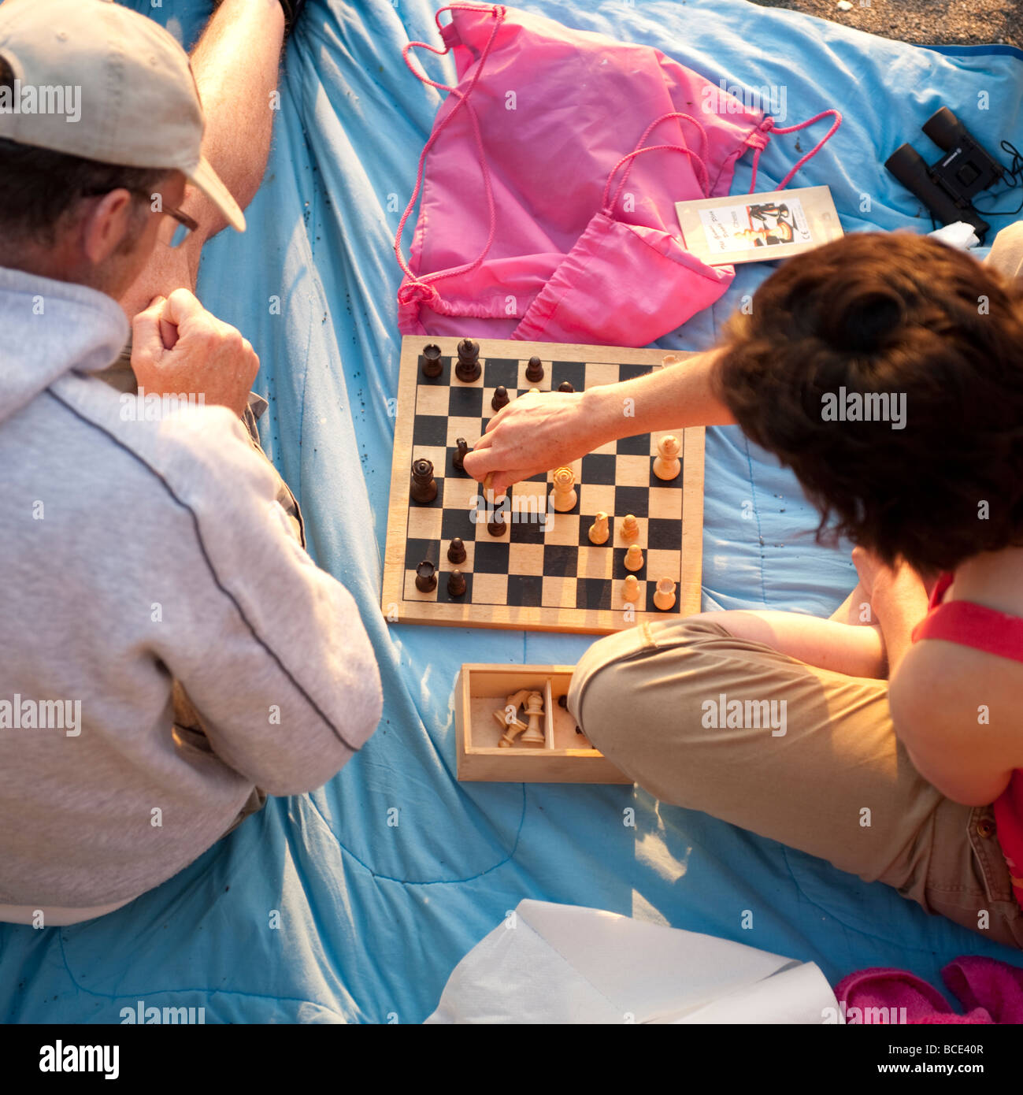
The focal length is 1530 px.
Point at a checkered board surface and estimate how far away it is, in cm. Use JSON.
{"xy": [528, 547], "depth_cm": 164.6}
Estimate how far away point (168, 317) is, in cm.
143.5
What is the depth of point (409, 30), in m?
1.917
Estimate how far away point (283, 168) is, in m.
1.817
